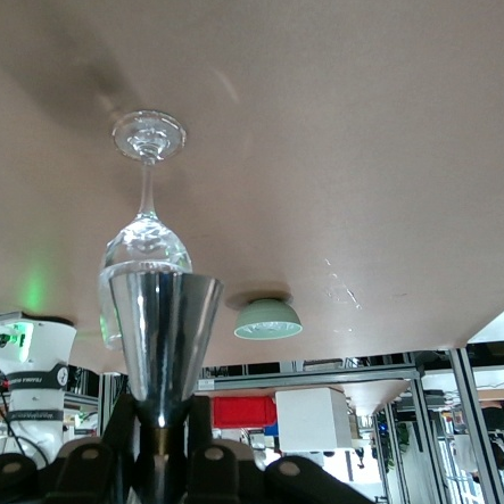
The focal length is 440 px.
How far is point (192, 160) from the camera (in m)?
0.449
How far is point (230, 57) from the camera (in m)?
0.331
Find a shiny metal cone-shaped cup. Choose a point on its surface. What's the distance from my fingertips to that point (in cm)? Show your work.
Where the fingertips would meet: at (162, 437), depth ≈ 16.4 cm
Shiny metal cone-shaped cup: at (165, 311), depth ≈ 14.0 cm
Ahead = object depth − fingertip depth = 14.0 − 16.4 = -2.4 cm
Right of the fingertips ≈ 0.3 cm
Down from the fingertips ≈ -5.0 cm
Distance = √(ahead² + right² + down²) = √((-2.4)² + 0.3² + (-5.0)²) = 5.6 cm
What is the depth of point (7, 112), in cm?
37.8
